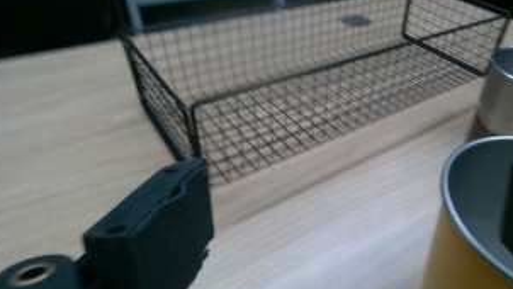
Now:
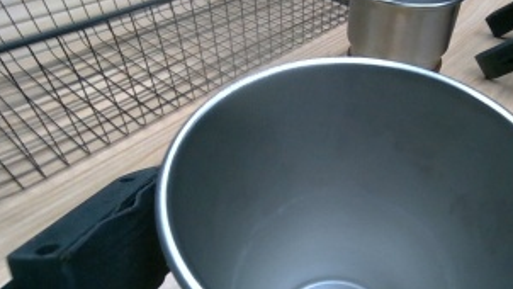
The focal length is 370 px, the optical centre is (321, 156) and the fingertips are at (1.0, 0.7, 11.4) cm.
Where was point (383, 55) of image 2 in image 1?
[510, 123]
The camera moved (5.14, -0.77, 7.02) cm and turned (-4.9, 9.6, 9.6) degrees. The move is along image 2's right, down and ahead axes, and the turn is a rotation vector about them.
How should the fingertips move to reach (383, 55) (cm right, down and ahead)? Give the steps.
In image 1: (510, 123)
Lens distortion: small
Corrected for the turn = (510, 123) rotated by (4.9, -9.6, -9.6) degrees = (430, 69)
Shift in x = 430 - 383 = 47 px
Pixels from centre = 430 - 321 = 109 px
Depth = (focal length * move right - pixels from centre * move ahead) / shift = (370 * 5.14 - 109 * 7.02) / 47 = (1901.8 - 765.18) / 47 = 1136.62 / 47 = 24.2 cm
Right of the camera = (x - centre x) * depth / focal length = (383 - 321) * 24.2 / 370 = 4.1 cm
Down from the camera = (y - centre y) * depth / focal length = (55 - 156) * 24.2 / 370 = -6.6 cm
From the fingertips = (right, down, depth) - fingertips = (4.1, -6.6, 24.2) - (1.0, 0.7, 11.4) = (3.1, -7.3, 12.8) cm
Between the fingers? no
